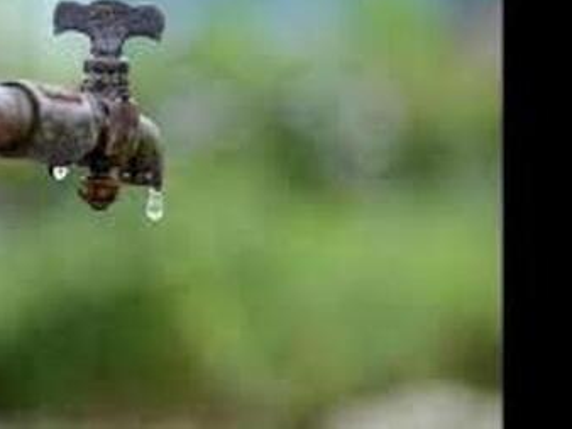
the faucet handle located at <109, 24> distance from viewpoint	1.26 m
